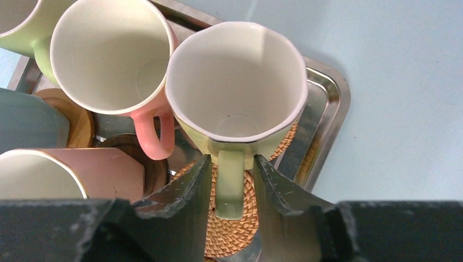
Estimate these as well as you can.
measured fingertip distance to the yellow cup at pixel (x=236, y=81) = 5.6 centimeters
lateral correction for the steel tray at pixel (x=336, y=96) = Right by 10.8 centimeters
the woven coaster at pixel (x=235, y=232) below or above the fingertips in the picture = Below
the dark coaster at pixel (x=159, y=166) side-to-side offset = Left by 8.0 centimeters
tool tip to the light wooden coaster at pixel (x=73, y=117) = 20.6 centimeters
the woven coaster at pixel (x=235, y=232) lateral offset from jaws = Right by 0.3 centimeters
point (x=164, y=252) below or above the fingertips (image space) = Below
